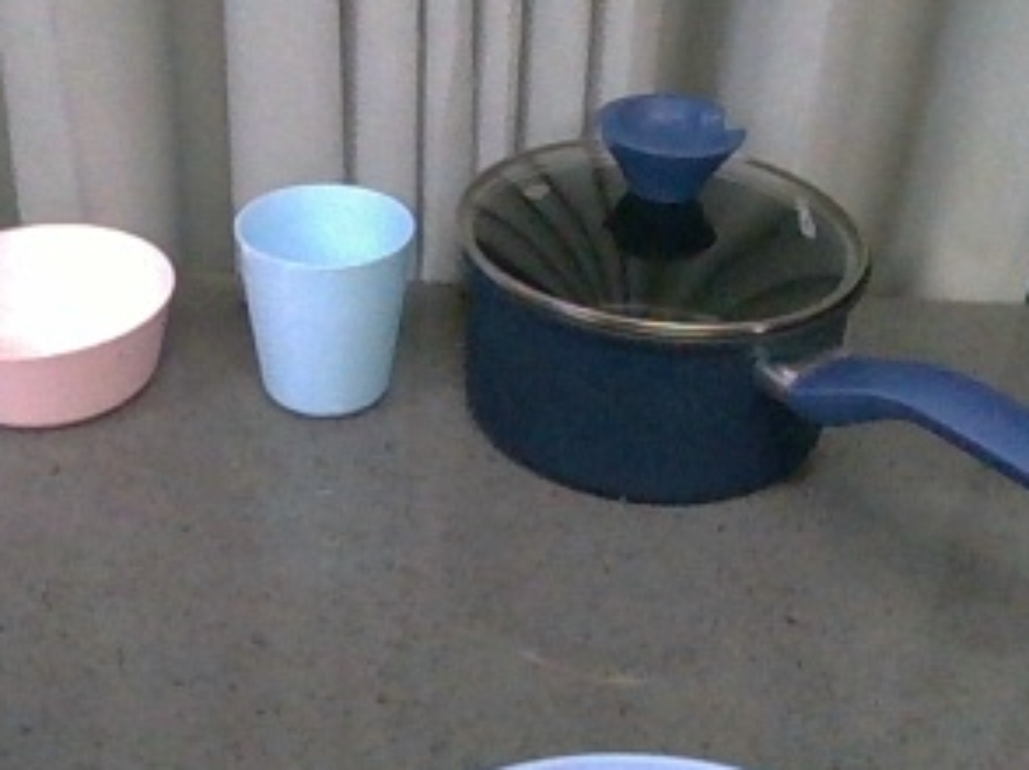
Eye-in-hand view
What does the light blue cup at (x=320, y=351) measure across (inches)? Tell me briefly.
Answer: Approximately 2.4 in.
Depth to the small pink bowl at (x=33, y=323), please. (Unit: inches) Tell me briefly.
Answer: Looks like 25.6 in.
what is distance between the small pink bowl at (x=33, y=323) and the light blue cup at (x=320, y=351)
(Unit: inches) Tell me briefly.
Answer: Roughly 6.1 in.
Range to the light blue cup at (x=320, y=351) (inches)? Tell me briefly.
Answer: 22.7 in.
